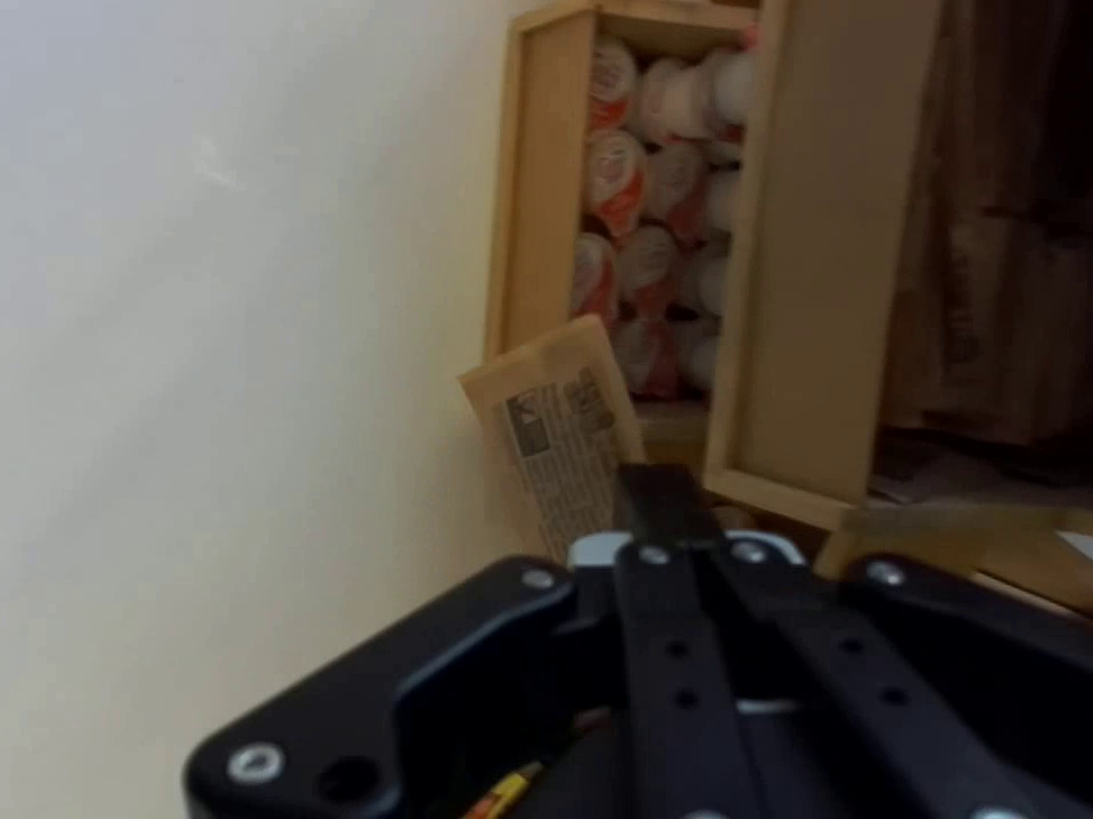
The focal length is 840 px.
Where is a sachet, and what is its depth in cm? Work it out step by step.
Pixel: (552, 411)
Endpoints: (493, 466), (636, 417)
Apparent span = √((636 − 493)² + (466 − 417)²) = 151 px
Physical span ≈ 3.4 cm
Depth = focal length × physical span / apparent span = 840 × 3.4 / 151 = 18.9 cm
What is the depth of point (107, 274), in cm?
27.3
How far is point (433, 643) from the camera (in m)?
0.105
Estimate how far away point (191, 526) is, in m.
0.305
